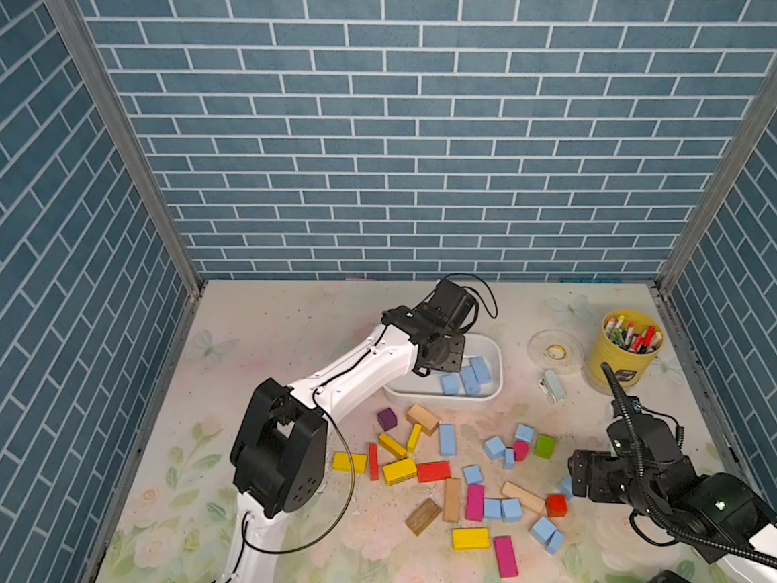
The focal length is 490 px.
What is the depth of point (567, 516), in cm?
87.1
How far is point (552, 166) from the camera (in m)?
1.024
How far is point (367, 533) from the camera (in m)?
0.852
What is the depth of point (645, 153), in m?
1.002
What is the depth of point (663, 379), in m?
1.065
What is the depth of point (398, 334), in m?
0.650
